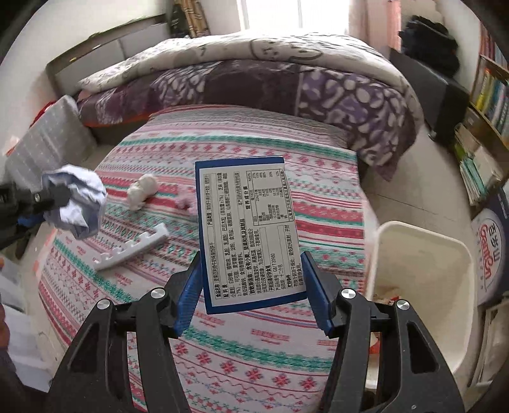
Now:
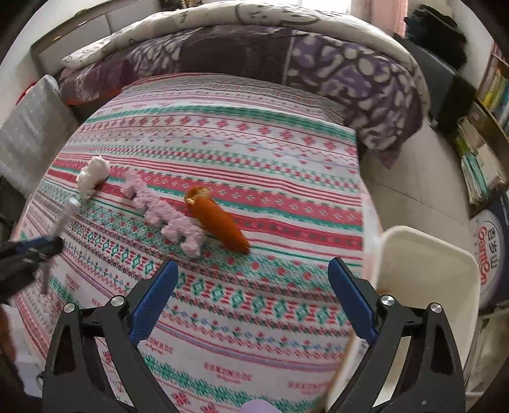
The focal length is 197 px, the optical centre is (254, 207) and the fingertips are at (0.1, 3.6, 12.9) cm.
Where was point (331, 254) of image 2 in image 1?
[341, 242]
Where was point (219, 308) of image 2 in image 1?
[261, 284]
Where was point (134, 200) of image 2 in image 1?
[188, 209]
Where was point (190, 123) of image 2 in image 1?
[226, 150]
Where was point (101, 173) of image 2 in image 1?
[152, 188]
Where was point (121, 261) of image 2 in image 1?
[178, 256]
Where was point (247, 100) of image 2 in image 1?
[269, 131]
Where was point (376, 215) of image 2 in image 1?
[374, 216]
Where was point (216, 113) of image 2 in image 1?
[247, 143]
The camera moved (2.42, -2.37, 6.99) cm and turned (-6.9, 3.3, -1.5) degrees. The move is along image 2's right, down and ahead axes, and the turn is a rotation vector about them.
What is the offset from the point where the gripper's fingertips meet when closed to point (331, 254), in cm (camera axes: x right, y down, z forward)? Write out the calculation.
Same point in image 1: (341, 242)
Lens distortion: small
Corrected for the turn = (341, 242) rotated by (6.9, -3.3, 1.5) degrees = (326, 219)
Disparity in y = 219 - 254 = -35 px
Pixels from centre = 219 - 207 = 12 px
Depth = (focal length * move down - pixels from centre * move ahead) / disparity = (197 * (-2.37) - 12 * 6.99) / (-35) = (-466.89 - 83.88) / (-35) = -550.77 / (-35) = 15.7 cm
Right of the camera: about 6.6 cm
Down from the camera: about 4.1 cm
From the fingertips = (right, down, depth) - fingertips = (6.6, 4.1, 15.7) - (0.1, 3.6, 12.9) = (6.5, 0.5, 2.8) cm
Between the fingers? no
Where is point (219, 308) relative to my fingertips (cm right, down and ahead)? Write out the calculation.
Same point in image 1: (261, 284)
Lens distortion: too large to triangulate
Depth: about 14.4 cm
Right of the camera: about -2.8 cm
Down from the camera: about 8.2 cm
From the fingertips = (right, down, depth) - fingertips = (-2.8, 8.2, 14.4) - (0.1, 3.6, 12.9) = (-2.9, 4.6, 1.5) cm
Between the fingers? no
